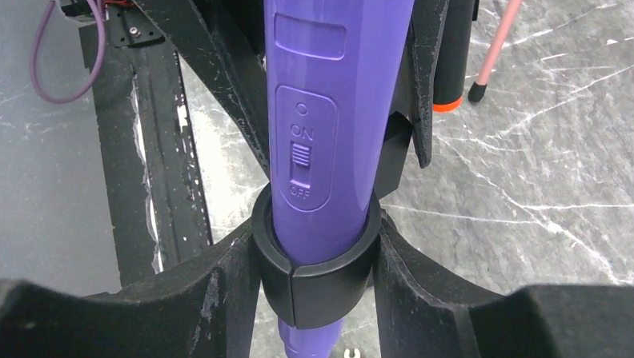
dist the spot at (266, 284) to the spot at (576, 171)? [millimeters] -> approx. 496 millimeters
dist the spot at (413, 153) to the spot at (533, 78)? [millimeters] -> approx. 210 millimeters
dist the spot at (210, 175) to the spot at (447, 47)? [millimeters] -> approx. 334 millimeters
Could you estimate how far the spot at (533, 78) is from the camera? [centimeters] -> approx. 47.9 centimeters
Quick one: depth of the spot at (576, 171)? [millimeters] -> approx. 451 millimeters
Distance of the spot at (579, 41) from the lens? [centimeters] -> approx. 48.9 centimeters
